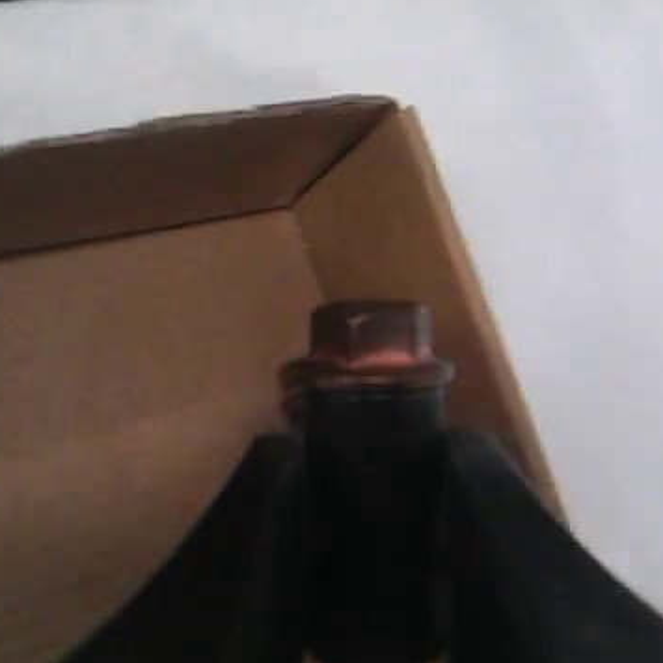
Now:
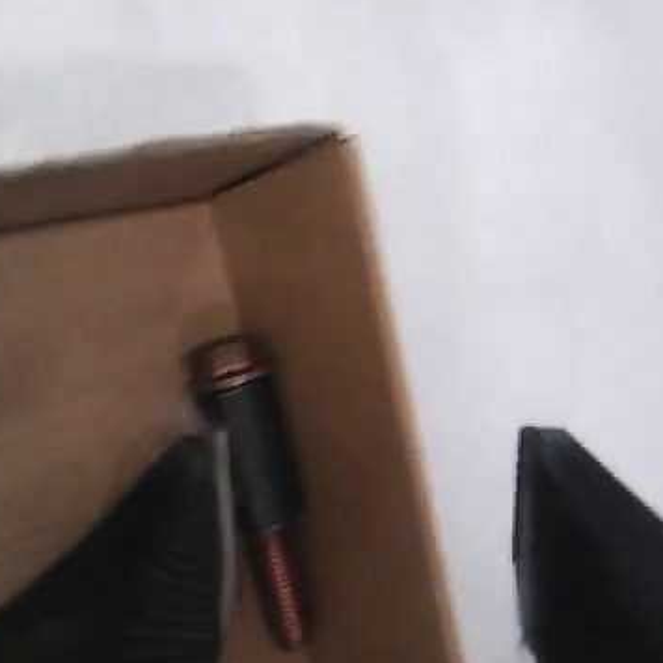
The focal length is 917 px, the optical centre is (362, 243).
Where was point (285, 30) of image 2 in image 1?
[366, 30]
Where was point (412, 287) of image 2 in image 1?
[541, 293]
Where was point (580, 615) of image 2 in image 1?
on the gripper
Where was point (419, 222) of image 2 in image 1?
[544, 221]
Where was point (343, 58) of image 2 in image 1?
[435, 52]
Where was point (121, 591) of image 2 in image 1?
on the gripper
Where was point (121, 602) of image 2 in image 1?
on the gripper
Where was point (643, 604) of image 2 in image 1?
on the gripper
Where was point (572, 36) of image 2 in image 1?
out of view
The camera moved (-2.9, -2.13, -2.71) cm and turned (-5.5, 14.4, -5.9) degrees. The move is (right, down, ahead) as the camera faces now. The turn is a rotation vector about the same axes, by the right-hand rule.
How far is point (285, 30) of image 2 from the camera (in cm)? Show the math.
Match in image 1: (366, 30)
Lens distortion: small
Corrected for the turn = (366, 30) rotated by (5.5, -14.4, 5.9) degrees = (156, -84)
Parallax in x = 156 − 285 = -129 px
Pixels from centre = 156 − 362 = -206 px
Depth = (focal length × move right − pixels from centre × move ahead) / parallax = (917 × (-2.9) − (-206) × (-2.71)) / (-129) = (-2659.3 − 558.26) / (-129) = -3217.56 / (-129) = 24.9 cm
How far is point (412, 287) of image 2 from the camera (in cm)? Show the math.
Match in image 1: (541, 293)
Lens distortion: small
Corrected for the turn = (541, 293) rotated by (5.5, -14.4, 5.9) degrees = (307, 211)
Parallax in x = 307 − 412 = -105 px
Pixels from centre = 307 − 362 = -55 px
Depth = (focal length × move right − pixels from centre × move ahead) / parallax = (917 × (-2.9) − (-55) × (-2.71)) / (-105) = (-2659.3 − 149.05) / (-105) = -2808.35 / (-105) = 26.7 cm
